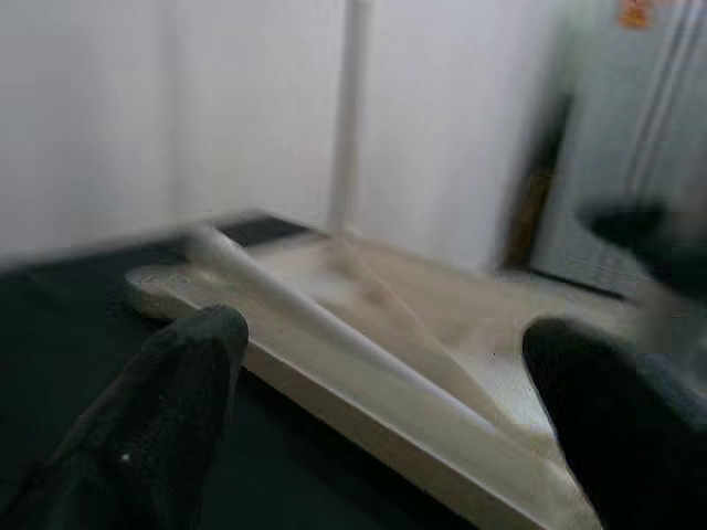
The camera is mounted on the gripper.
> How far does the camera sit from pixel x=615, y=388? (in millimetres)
Pixel x=615, y=388 sits 72 millimetres from the camera.
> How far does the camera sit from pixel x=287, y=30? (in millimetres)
Pixel x=287, y=30 sits 814 millimetres from the camera.
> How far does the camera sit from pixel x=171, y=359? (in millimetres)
Pixel x=171, y=359 sits 72 millimetres from the camera.
